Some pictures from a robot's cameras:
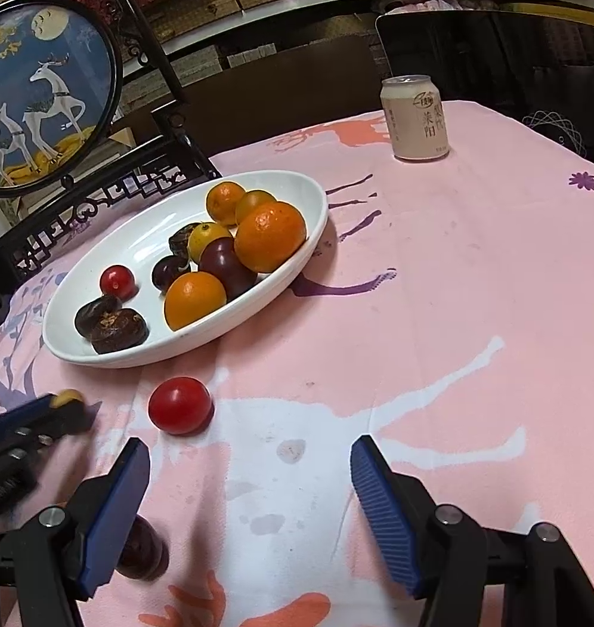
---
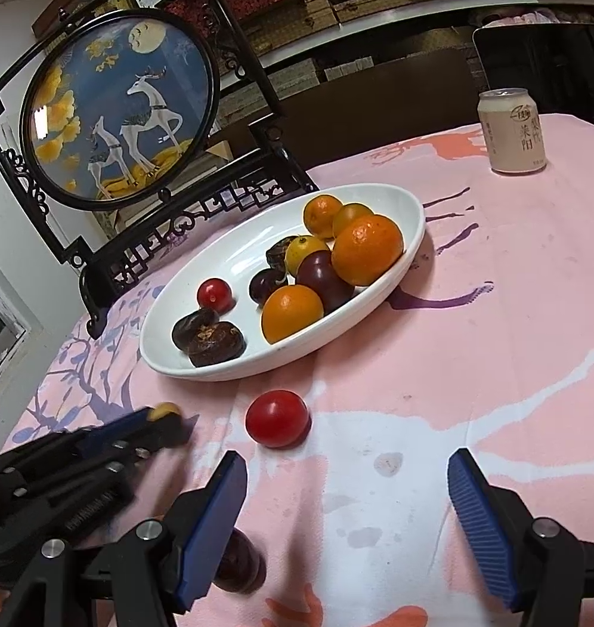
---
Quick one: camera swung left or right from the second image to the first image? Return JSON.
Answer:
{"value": "right"}
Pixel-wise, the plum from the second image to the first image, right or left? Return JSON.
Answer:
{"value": "left"}
